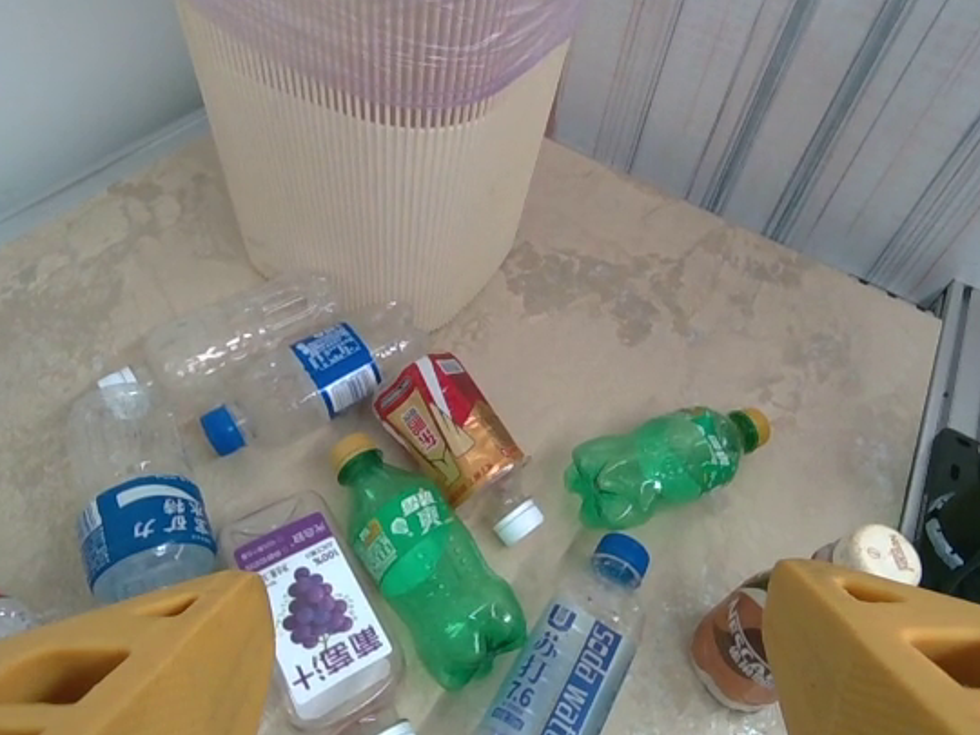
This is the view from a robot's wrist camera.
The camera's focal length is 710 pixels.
Prompt: In a left-to-right mirrored copy of this picture, which half holds the grape-label bottle at <314, 616>: right or left?
Response: right

Prompt: After turning this image 90 degrees to the right, is the grape-label bottle at <314, 616> in the bottom or top half?
Response: top

